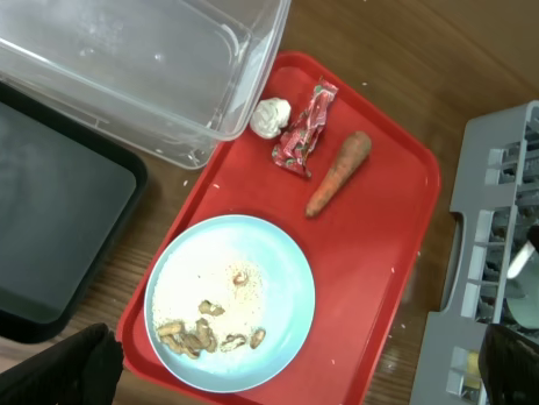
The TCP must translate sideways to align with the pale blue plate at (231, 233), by 0.076 meters to the left.
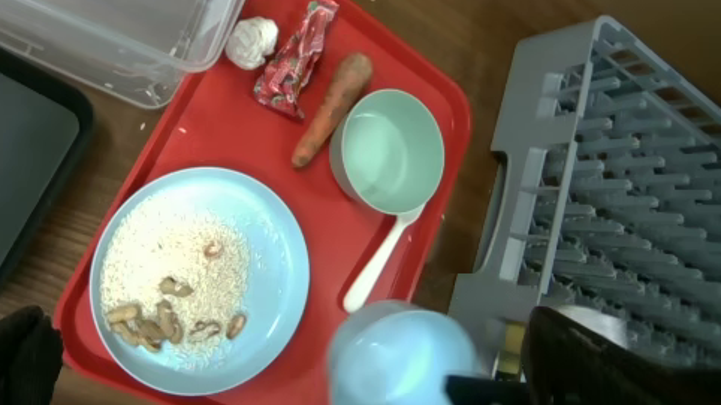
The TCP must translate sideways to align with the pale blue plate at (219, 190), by 0.063 meters to the left.
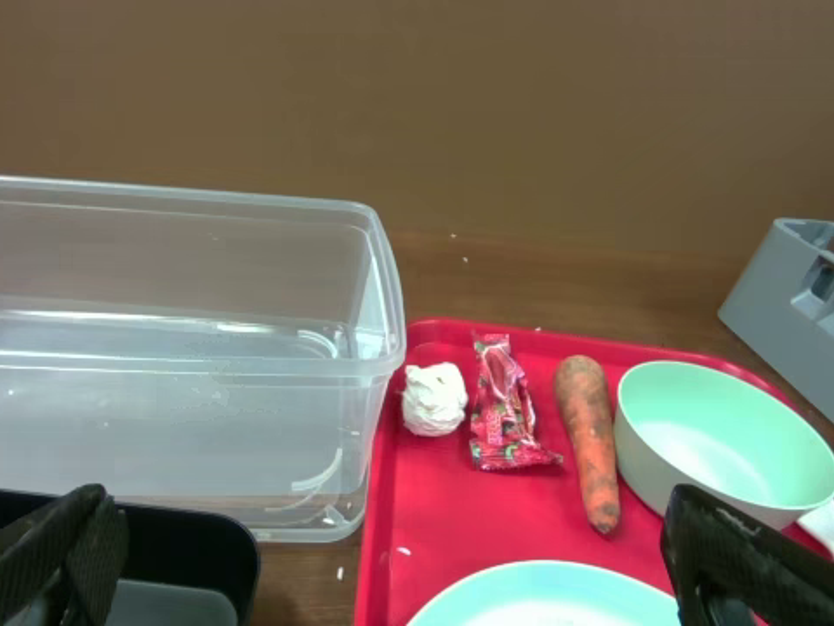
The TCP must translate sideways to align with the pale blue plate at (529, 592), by 0.061 meters to the right.
